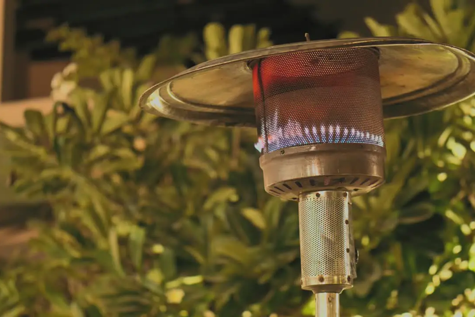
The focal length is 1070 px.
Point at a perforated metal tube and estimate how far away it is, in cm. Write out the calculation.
Pixel: (327, 241)
Opposite edges: (324, 192), (329, 292)
Apparent size = √((329 - 324)² + (292 - 192)²) = 100 px
Physical size ≈ 22.4 cm
Distance from the camera = focal length · physical size / apparent size = 1070 · 22.4 / 100 = 239.7 cm
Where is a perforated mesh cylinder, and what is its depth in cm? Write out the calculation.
Pixel: (318, 98)
Opposite edges: (255, 103), (380, 94)
Apparent size = √((380 - 255)² + (103 - 94)²) = 125 px
Physical size ≈ 27.2 cm
Distance from the camera = focal length · physical size / apparent size = 1070 · 27.2 / 125 = 232.8 cm
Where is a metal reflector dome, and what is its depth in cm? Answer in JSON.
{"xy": [323, 125], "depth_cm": 231.2}
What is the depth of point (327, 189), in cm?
238.3
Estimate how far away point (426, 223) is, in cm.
350.4
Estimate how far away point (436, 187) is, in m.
3.568
